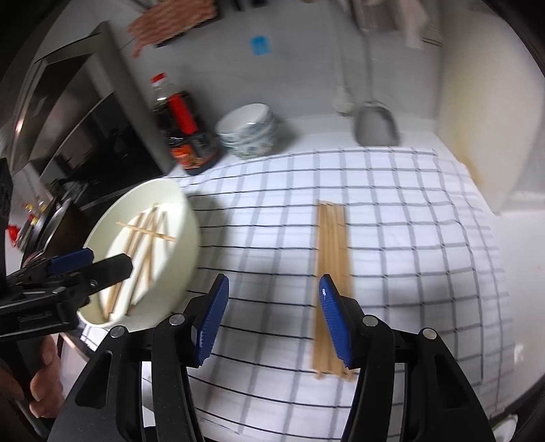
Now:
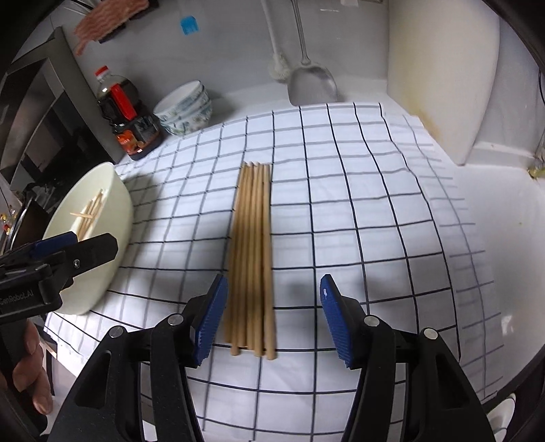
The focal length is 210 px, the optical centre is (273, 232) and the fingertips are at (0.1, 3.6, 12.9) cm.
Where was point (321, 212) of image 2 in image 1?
[392, 258]
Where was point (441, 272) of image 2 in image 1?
[475, 311]
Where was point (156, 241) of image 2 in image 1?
[229, 269]
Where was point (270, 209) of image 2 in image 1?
[347, 251]
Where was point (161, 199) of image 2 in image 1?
[231, 226]
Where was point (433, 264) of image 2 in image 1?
[470, 305]
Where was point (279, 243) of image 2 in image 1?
[356, 283]
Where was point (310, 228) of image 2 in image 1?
[382, 272]
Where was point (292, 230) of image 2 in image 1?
[367, 273]
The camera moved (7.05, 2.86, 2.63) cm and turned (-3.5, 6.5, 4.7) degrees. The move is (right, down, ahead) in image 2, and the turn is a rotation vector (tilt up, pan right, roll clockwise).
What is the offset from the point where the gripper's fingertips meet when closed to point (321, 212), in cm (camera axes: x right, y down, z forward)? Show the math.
In image 1: (392, 258)
Lens distortion: too large to triangulate
Depth ≈ 22.4 cm
Right of the camera ≈ 5.3 cm
Down from the camera ≈ -2.1 cm
From the fingertips = (right, down, depth) − fingertips = (5.3, -2.1, 22.4) − (0.1, 3.6, 12.9) = (5.2, -5.7, 9.5) cm
Is that point where the fingertips would close? no
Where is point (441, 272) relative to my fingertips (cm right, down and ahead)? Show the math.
In image 1: (475, 311)
Lens distortion: too large to triangulate
Depth ≈ 15.5 cm
Right of the camera ≈ 16.6 cm
Down from the camera ≈ 4.0 cm
From the fingertips = (right, down, depth) − fingertips = (16.6, 4.0, 15.5) − (0.1, 3.6, 12.9) = (16.5, 0.4, 2.6) cm
Is that point where the fingertips would close? no
